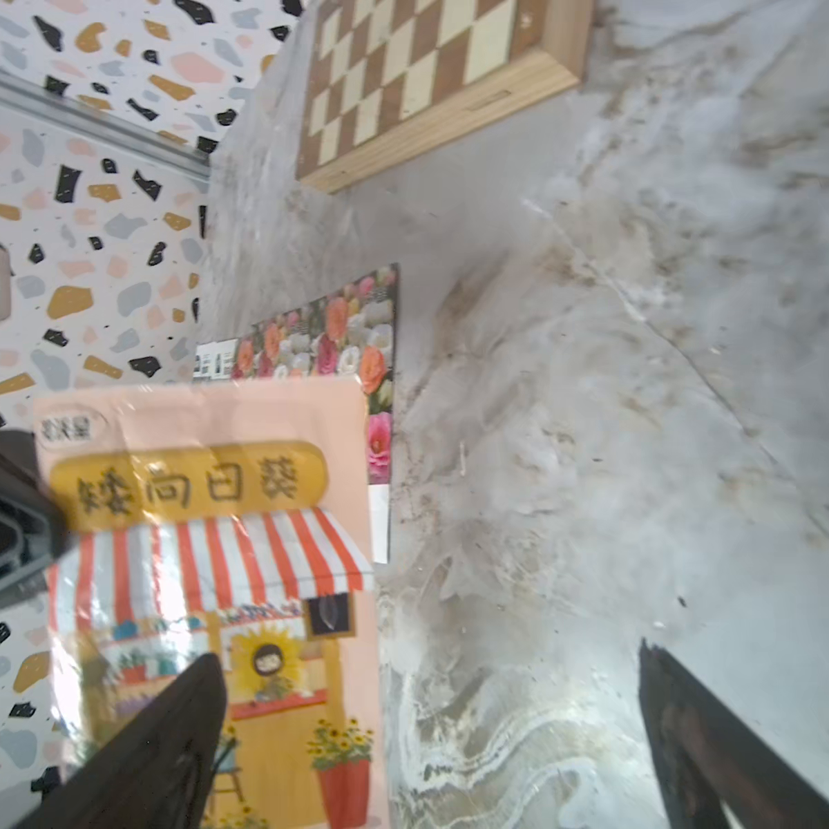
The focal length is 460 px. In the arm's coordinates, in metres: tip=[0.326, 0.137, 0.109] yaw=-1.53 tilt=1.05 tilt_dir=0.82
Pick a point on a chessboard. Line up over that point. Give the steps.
Chessboard: at (421, 70)
Spot straight below the gripper: (655, 617)
Error right in the picture ≈ -0.078 m
Error up in the picture ≈ 0.235 m
Picture right, in the arm's axes = (cos(yaw), sin(yaw)) = (cos(-1.53), sin(-1.53)) = (0.041, -0.999)
Picture up, in the arm's axes = (-sin(yaw), cos(yaw)) = (0.999, 0.041)
Move = error right * picture right + error up * picture up = -0.078 * (0.041, -0.999) + 0.235 * (0.999, 0.041) = (0.232, 0.088) m
New position = tip + move = (0.326, 0.137) + (0.232, 0.088) = (0.558, 0.225) m
Length of the move = sqrt(0.232^2 + 0.088^2) = 0.248 m
Lined up before moving (within 0.02 m)? 0.248 >= 0.02, so no
